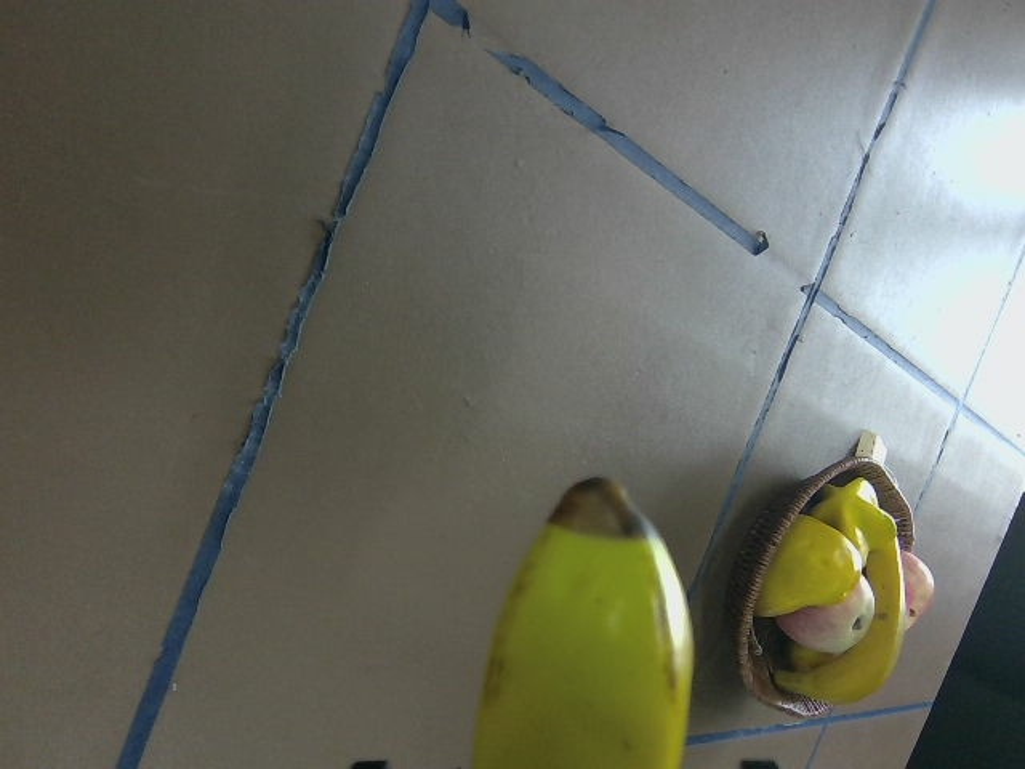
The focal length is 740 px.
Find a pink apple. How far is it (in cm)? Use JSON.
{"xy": [830, 628], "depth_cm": 61.6}
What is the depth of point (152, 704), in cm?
33.1
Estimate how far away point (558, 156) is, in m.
0.39
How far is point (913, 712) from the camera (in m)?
1.08
